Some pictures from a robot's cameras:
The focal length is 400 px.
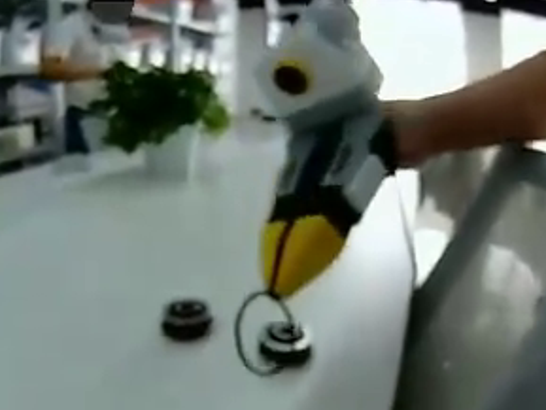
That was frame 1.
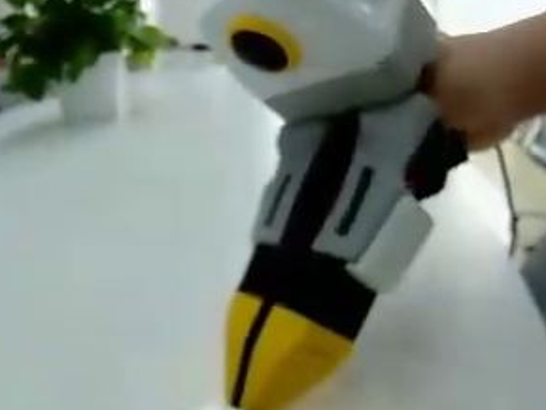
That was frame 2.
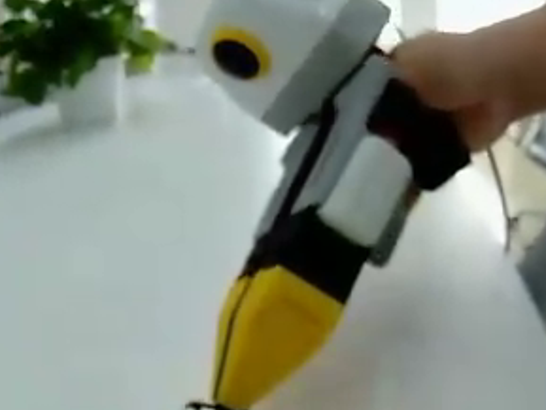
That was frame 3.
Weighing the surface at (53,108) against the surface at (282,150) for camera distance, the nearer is the surface at (282,150).
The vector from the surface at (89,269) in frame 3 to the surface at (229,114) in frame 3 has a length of 517 mm.
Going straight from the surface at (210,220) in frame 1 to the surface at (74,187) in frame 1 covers 439 mm.
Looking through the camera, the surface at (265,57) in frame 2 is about 139 mm away.
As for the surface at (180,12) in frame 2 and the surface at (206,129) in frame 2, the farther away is the surface at (180,12) in frame 2.
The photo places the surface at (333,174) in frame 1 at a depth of 236 mm.
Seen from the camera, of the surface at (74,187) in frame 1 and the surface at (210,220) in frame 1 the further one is the surface at (74,187) in frame 1.
